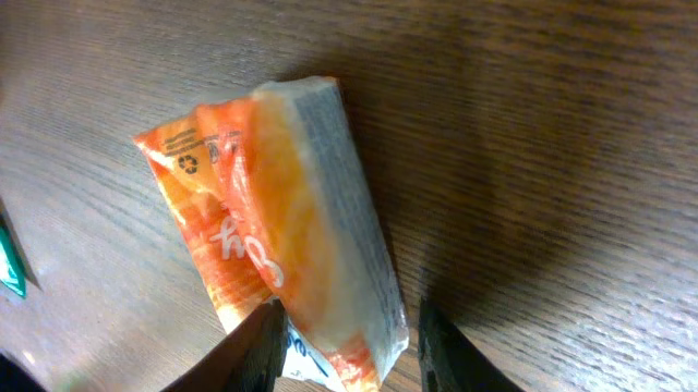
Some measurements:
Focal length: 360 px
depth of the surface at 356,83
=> It's about 8.2 cm away.
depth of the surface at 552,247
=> It's about 7.4 cm away.
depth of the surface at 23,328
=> It's about 32.6 cm away.
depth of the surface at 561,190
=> It's about 6.9 cm away.
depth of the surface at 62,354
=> It's about 29.4 cm away.
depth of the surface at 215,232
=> It's about 8.8 cm away.
